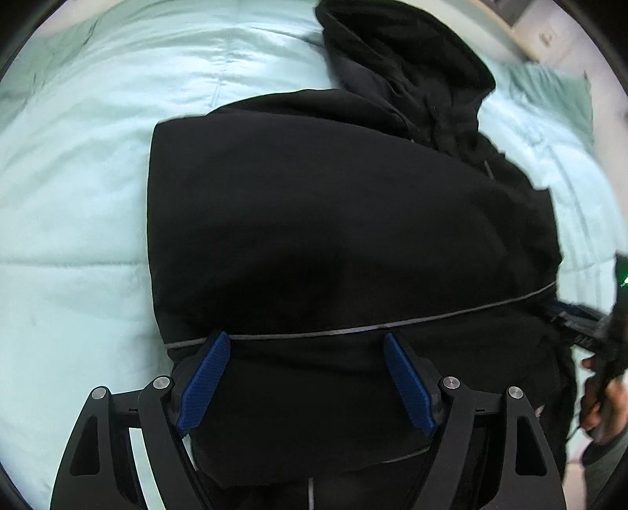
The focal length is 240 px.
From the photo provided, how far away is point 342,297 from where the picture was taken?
0.123 meters

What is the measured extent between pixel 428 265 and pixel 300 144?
0.106 m

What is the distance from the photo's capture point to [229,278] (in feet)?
0.369

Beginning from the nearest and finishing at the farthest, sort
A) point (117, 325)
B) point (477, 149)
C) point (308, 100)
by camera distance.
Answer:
point (117, 325)
point (308, 100)
point (477, 149)

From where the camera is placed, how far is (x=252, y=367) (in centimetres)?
11.2

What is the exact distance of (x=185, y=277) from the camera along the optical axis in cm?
11.1

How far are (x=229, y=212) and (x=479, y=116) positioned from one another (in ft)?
1.468

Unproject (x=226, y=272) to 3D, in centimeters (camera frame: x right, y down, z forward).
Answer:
(-4.0, 0.3, 11.2)

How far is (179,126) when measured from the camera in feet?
0.434

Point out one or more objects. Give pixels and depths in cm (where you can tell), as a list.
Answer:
- black hooded jacket [334,219]: 12.4 cm
- pale green bedspread [79,176]
- green pillow [550,90]
- socket [545,37]

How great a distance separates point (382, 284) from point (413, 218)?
45 millimetres

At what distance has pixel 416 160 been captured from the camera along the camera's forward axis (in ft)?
0.485

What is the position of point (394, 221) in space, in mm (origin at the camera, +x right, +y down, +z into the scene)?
(49, -26, 131)

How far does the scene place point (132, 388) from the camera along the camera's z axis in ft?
0.343

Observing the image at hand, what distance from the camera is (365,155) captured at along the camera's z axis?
142mm

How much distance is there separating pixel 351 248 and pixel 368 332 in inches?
1.77

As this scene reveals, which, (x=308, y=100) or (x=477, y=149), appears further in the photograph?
(x=477, y=149)

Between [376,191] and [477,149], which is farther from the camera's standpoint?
[477,149]
